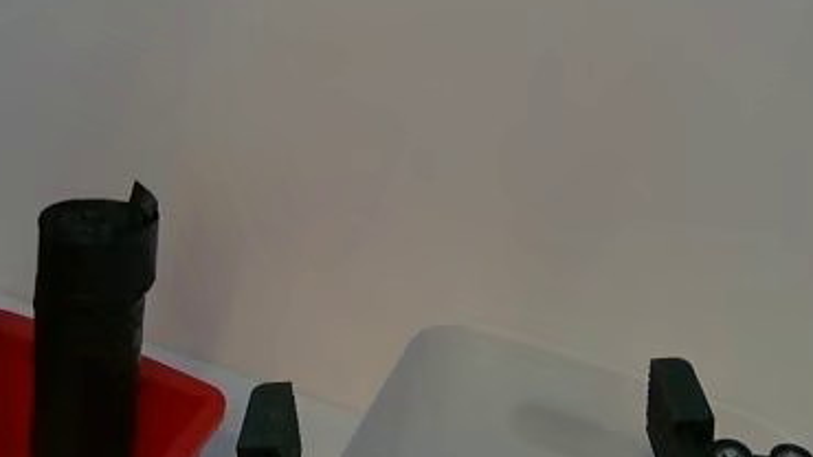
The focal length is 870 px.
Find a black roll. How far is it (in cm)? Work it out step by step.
Location: (97, 244)
Endpoints: (36, 352), (139, 360)
Apparent span = sqrt((139 - 36)^2 + (360 - 352)^2) = 103 px
True span: about 4.3 cm
Distance from the camera = focal length * true span / apparent span = 870 * 4.3 / 103 = 36.3 cm
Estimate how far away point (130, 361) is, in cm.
38.3
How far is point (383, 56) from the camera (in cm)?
43.7
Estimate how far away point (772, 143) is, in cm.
40.7
